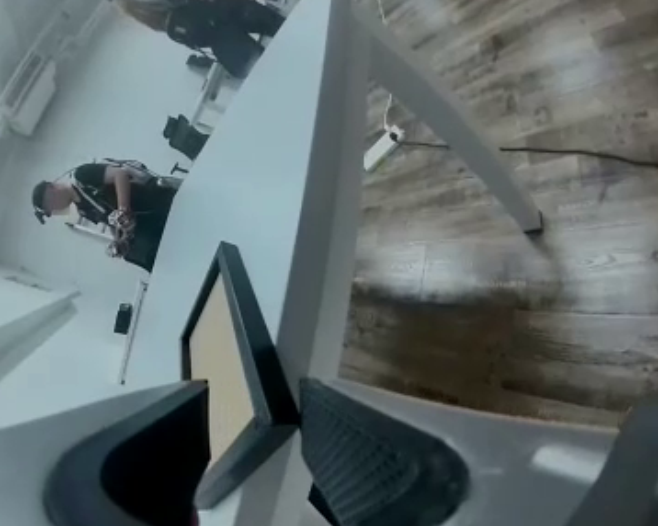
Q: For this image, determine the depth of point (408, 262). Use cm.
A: 94.9 cm.
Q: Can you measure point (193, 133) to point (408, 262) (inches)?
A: Somewhere around 122.9 in.
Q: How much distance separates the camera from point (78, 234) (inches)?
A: The depth is 100.7 in.
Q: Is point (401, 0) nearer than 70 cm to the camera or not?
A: no
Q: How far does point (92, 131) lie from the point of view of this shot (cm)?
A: Looks like 261.2 cm.
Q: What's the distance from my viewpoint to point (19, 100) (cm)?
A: I'd estimate 152.1 cm.
